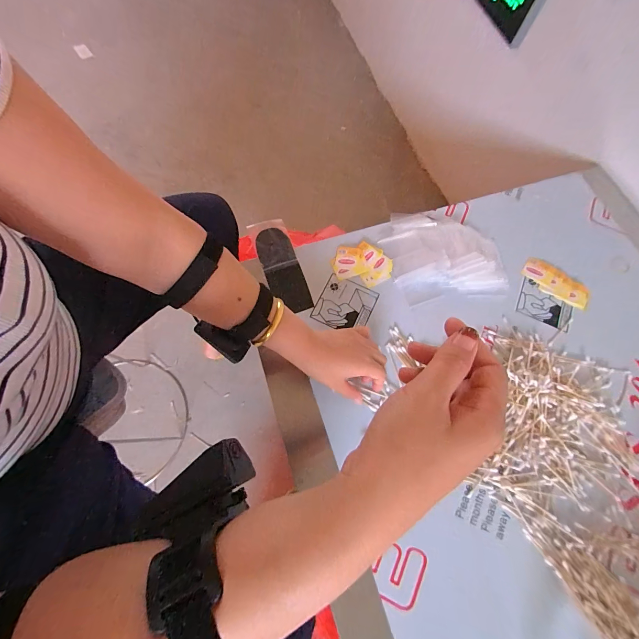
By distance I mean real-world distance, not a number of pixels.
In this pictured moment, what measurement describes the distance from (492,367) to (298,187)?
1.12m

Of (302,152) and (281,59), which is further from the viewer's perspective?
(281,59)

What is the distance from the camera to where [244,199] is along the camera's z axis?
3.666ft

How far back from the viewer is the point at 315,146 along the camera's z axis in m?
1.30

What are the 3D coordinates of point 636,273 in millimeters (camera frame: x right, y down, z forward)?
(610, -88, 605)

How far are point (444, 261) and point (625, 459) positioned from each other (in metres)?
0.40

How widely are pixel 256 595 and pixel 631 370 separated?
2.188 feet

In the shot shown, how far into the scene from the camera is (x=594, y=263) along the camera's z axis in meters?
0.60

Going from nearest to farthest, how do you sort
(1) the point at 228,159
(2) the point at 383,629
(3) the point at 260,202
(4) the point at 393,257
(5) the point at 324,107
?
(2) the point at 383,629 → (4) the point at 393,257 → (3) the point at 260,202 → (1) the point at 228,159 → (5) the point at 324,107

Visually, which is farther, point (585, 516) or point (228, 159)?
point (228, 159)

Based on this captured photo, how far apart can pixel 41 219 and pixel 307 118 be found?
1418 millimetres

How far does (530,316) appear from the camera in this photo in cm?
54.6

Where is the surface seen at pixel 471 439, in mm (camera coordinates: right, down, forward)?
(79, 63, 164)

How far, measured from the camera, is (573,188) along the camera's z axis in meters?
0.64

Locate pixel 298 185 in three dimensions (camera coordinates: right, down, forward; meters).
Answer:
(-0.079, -0.502, 1.176)

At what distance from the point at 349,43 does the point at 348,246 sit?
4.831 feet

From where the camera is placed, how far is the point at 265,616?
0.14 meters

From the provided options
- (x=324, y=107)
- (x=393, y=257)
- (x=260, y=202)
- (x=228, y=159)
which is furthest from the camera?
(x=324, y=107)

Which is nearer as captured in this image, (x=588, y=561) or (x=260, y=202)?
(x=588, y=561)

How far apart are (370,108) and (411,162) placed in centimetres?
36.0

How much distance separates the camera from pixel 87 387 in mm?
467

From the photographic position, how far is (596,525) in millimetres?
433

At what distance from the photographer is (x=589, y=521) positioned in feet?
1.42
